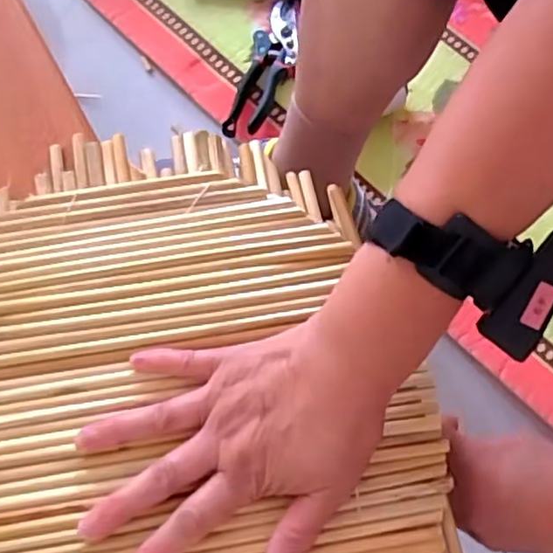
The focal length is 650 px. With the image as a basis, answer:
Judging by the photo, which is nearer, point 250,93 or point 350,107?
point 350,107

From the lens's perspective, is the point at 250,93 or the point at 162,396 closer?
the point at 162,396

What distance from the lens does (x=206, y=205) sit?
42.7 centimetres

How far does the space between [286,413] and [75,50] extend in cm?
57.1

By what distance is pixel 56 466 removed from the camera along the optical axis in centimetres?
38.3

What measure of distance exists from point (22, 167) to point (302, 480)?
279 millimetres

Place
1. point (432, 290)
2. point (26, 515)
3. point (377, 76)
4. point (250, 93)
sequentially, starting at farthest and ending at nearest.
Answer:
point (250, 93) > point (377, 76) > point (26, 515) > point (432, 290)

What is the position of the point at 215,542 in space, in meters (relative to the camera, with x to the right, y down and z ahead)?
(-0.030, 0.140, 0.372)

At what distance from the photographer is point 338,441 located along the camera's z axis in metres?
0.346

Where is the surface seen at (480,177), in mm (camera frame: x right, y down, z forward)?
(96, -47, 294)

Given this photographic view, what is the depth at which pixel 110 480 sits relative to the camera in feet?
1.250

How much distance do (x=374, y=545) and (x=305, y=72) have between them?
1.090ft

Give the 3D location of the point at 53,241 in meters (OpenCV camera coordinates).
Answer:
(-0.137, -0.024, 0.420)

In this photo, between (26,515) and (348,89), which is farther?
(348,89)

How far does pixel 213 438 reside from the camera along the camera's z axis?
363mm

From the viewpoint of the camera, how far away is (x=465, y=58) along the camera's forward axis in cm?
73.5

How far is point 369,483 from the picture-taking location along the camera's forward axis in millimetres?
381

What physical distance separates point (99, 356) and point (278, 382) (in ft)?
0.369

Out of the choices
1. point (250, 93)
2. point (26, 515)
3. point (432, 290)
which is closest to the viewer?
point (432, 290)

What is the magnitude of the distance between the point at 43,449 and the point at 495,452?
0.276m

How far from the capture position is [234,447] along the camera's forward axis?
0.357 m

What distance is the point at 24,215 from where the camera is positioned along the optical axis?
0.425m

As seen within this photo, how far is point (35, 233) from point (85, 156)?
0.206 ft
